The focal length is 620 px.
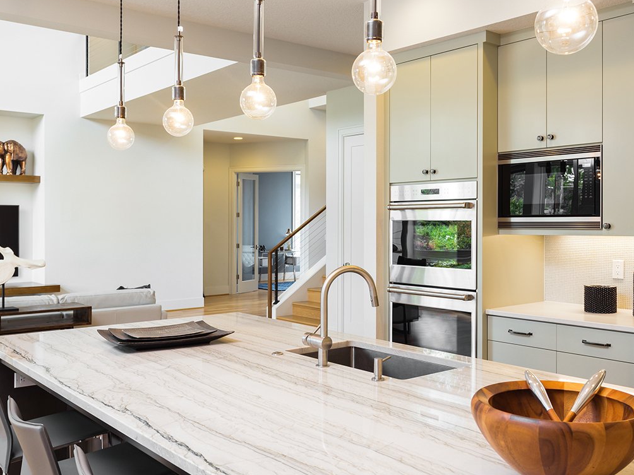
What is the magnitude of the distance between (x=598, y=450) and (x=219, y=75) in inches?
216

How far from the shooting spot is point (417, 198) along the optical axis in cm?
413

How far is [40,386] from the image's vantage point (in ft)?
8.78

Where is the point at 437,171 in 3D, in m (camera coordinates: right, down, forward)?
(0.78, -0.43, 4.00)

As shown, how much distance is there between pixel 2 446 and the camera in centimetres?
214

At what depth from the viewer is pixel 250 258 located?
467 inches

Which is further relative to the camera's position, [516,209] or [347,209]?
[347,209]

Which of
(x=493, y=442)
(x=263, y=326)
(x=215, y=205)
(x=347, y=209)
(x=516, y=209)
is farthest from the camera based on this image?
(x=215, y=205)

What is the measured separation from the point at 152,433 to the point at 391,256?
3025mm

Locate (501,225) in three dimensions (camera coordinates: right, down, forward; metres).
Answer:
(1.16, -0.07, 3.86)

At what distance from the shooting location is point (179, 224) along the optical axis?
966 centimetres

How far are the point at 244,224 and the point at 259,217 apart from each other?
0.53 metres

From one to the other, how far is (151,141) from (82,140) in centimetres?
108

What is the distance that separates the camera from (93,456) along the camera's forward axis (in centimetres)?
204

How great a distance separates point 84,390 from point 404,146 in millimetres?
2924

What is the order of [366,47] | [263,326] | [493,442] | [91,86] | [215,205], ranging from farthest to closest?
[215,205] > [91,86] > [263,326] > [366,47] > [493,442]

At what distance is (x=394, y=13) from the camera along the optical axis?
13.8ft

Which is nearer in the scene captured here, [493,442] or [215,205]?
[493,442]

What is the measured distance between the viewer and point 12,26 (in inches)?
313

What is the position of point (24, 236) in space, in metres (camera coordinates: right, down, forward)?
(-3.98, -0.02, 8.44)

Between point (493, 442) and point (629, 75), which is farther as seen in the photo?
point (629, 75)

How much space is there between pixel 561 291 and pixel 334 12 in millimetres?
2545

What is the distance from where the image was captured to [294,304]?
7.68 m
